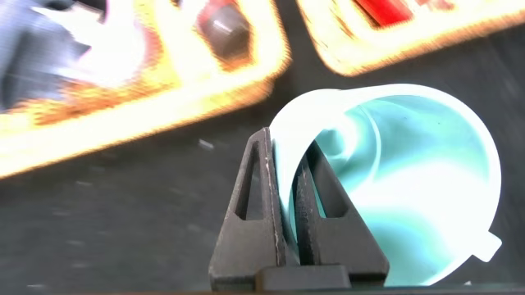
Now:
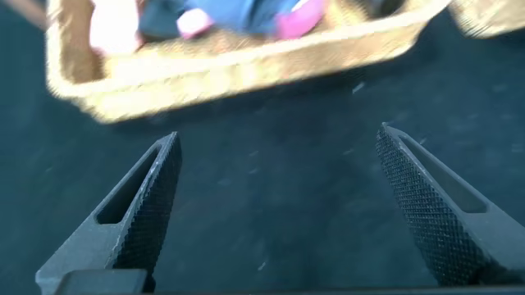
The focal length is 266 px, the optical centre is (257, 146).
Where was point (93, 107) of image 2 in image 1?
out of view
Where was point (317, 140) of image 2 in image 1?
[156, 213]
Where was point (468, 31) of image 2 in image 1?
[331, 68]
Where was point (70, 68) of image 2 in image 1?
out of view
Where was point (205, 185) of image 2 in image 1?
out of view
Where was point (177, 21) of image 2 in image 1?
out of view
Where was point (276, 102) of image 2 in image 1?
[105, 166]
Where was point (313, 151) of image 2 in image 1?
[152, 227]
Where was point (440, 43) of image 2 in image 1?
[303, 82]
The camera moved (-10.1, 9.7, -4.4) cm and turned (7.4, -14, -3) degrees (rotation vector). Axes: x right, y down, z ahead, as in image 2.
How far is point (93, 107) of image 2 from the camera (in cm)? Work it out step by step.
In image 1: out of view, so can't triangulate
Estimated depth ≈ 28.2 cm
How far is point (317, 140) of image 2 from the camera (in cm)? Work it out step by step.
In image 1: (156, 213)
Lens distortion: small
Corrected for the turn = (156, 213) rotated by (-7.4, 14, 3) degrees = (219, 242)
Parallax in y = 242 - 140 = 102 px
Pixels from centre = 242 - 146 = 96 px
Depth = (focal length * move down - pixels from centre * move ahead) / parallax = (266 * 9.7 - 96 * (-4.4)) / 102 = (2580.2 - (-422.4)) / 102 = 3002.6 / 102 = 29.4 cm
